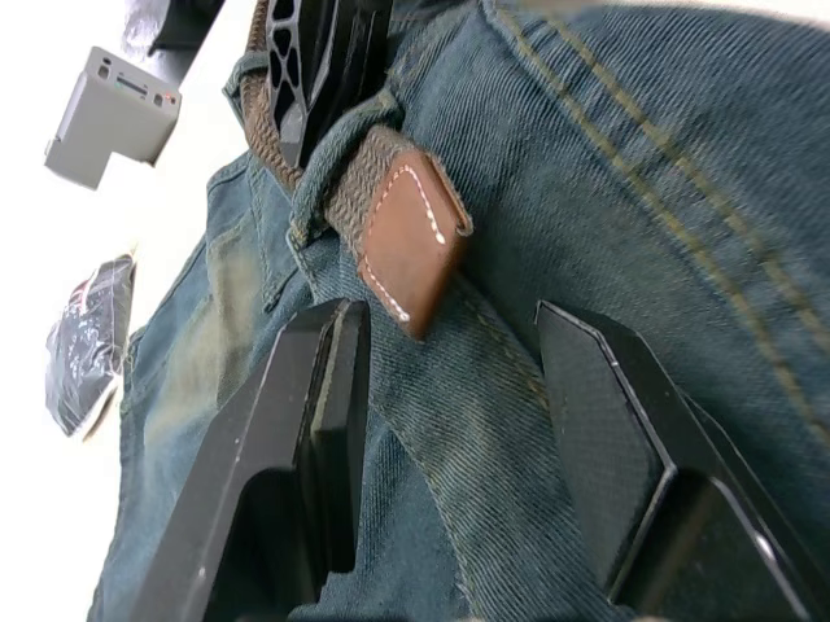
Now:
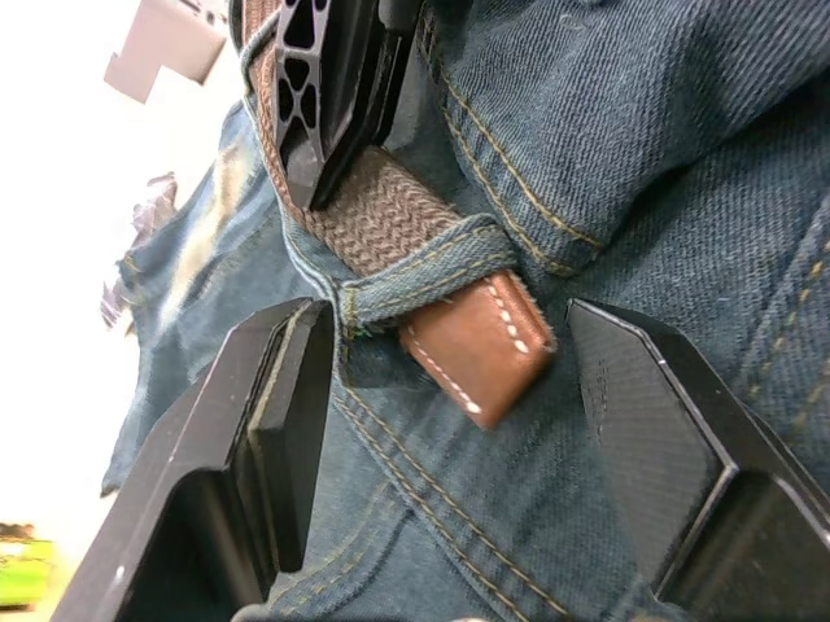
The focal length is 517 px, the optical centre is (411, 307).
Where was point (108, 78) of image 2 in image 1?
[50, 163]
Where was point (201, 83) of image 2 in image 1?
[153, 164]
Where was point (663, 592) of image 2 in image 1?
on the gripper
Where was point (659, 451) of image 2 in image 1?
on the gripper
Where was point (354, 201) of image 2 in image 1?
moved
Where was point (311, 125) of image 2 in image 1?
moved
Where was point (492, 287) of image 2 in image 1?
moved
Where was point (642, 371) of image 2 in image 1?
on the gripper
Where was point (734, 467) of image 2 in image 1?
on the gripper
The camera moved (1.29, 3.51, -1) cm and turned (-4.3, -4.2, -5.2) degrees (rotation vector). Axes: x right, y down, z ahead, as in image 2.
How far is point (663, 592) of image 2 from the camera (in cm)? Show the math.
Match in image 1: it moves with the camera, so can't triangulate
Depth by eye ≈ 7.3 cm
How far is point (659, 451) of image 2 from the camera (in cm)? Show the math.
Match in image 1: it moves with the camera, so can't triangulate
Depth by eye ≈ 7.5 cm
